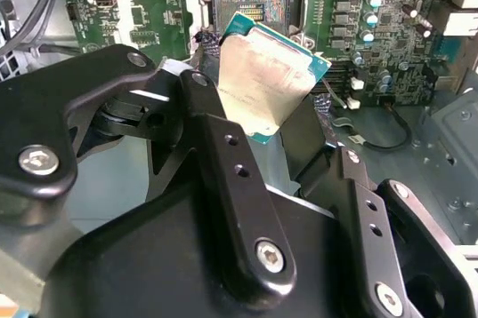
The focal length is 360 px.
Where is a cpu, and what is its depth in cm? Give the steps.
Location: (264, 87)
Opposite edges: (220, 59), (298, 104)
Span in pixels = sqrt((298 - 220)^2 + (104 - 59)^2) = 90 px
Physical span: about 3.9 cm
Depth = focal length * physical span / span in pixels = 360 * 3.9 / 90 = 15.6 cm
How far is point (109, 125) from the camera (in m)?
0.100
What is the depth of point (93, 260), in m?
0.054
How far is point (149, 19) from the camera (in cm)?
27.8
